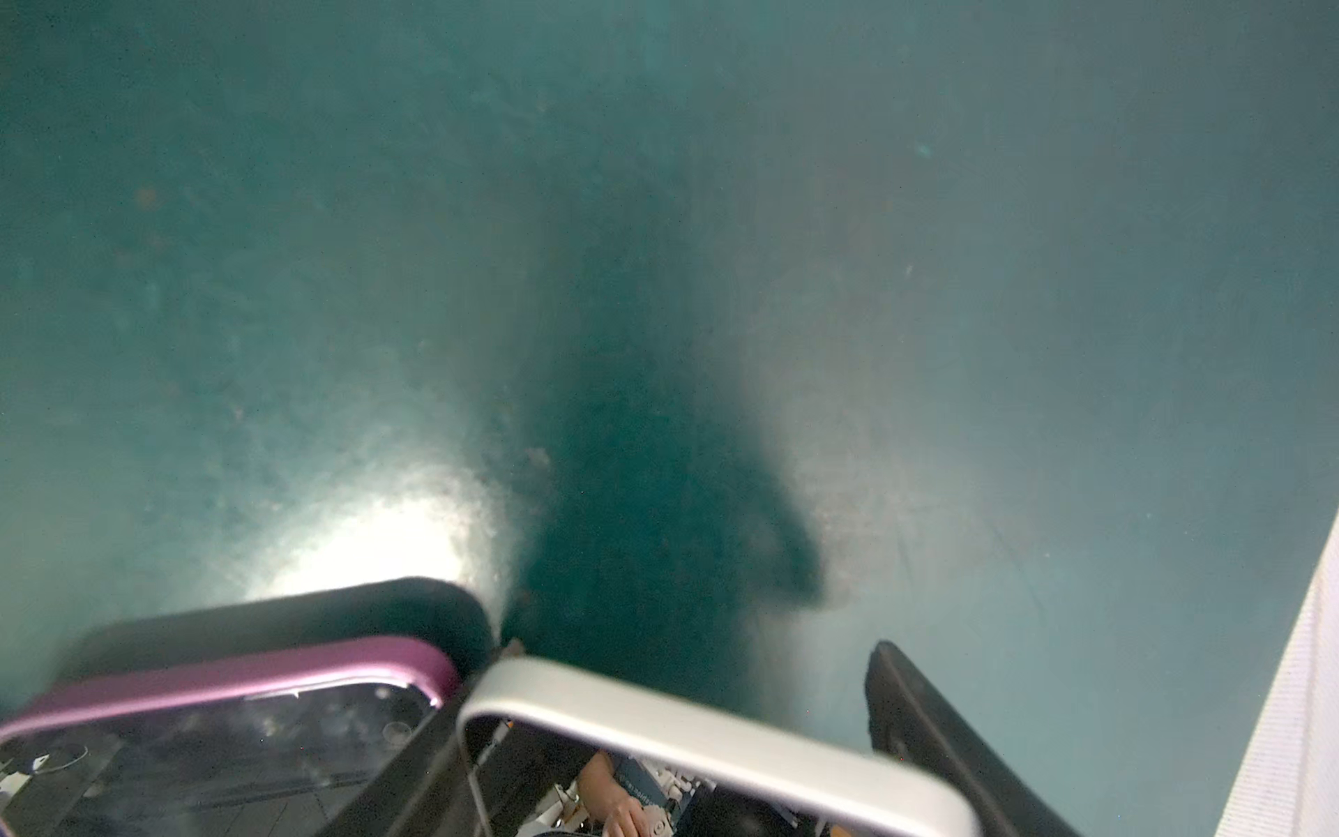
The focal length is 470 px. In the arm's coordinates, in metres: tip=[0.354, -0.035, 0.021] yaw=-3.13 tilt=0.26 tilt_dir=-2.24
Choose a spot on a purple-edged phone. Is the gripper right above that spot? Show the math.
Purple-edged phone: pixel (239, 745)
Going straight down, the gripper lands at: (683, 641)
Offset right in the image ~ -0.080 m
Offset up in the image ~ -0.002 m
Image right, in the arm's axes = (cos(yaw), sin(yaw)) = (cos(-3.13), sin(-3.13)) = (-1.000, -0.012)
Image up, in the arm's axes = (-sin(yaw), cos(yaw)) = (0.012, -1.000)
Move = offset right * image right + offset up * image up = -0.080 * (-1.000, -0.012) + (-0.002) * (0.012, -1.000) = (0.080, 0.003) m
New position = tip + move = (0.354, -0.035) + (0.080, 0.003) = (0.434, -0.032) m
Distance to move = sqrt(0.080**2 + 0.003**2) = 0.080 m
Lined up (within 0.02 m)? 0.080 >= 0.02, so no
